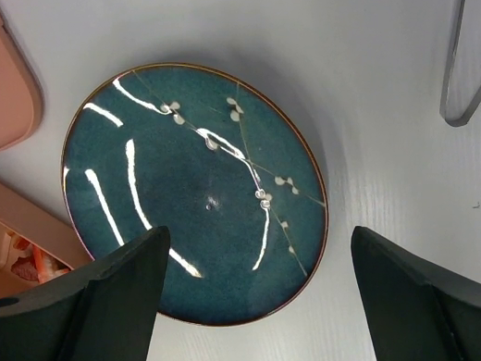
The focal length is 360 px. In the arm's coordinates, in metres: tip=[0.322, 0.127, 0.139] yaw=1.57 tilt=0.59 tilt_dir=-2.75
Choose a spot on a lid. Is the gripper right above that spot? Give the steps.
Lid: pixel (2, 93)
Going straight down, the gripper lands at: (300, 168)
Offset right in the image ≈ -0.258 m
Offset up in the image ≈ 0.047 m
Image right, in the arm's axes = (cos(yaw), sin(yaw)) = (cos(1.57), sin(1.57)) = (0.001, 1.000)
Image up, in the arm's axes = (-sin(yaw), cos(yaw)) = (-1.000, 0.001)
Move = offset right × image right + offset up × image up = -0.258 × (0.001, 1.000) + 0.047 × (-1.000, 0.001) = (-0.047, -0.258) m
New position = tip + move = (0.322, 0.127) + (-0.047, -0.258) = (0.275, -0.131) m
Length of the move = √((-0.047)² + (-0.258)²) = 0.262 m
Lined up (within 0.02 m)? 0.262 ≥ 0.02, so no
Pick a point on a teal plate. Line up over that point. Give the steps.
Teal plate: pixel (177, 146)
Going straight down, the gripper lands at: (300, 168)
Offset right in the image ≈ -0.097 m
Offset up in the image ≈ 0.008 m
Image right, in the arm's axes = (cos(yaw), sin(yaw)) = (cos(1.57), sin(1.57)) = (0.001, 1.000)
Image up, in the arm's axes = (-sin(yaw), cos(yaw)) = (-1.000, 0.001)
Move = offset right × image right + offset up × image up = -0.097 × (0.001, 1.000) + 0.008 × (-1.000, 0.001) = (-0.008, -0.097) m
New position = tip + move = (0.322, 0.127) + (-0.008, -0.097) = (0.314, 0.030) m
Length of the move = √((-0.008)² + (-0.097)²) = 0.097 m
Lined up already (within 0.02 m)? 0.097 ≥ 0.02, so no
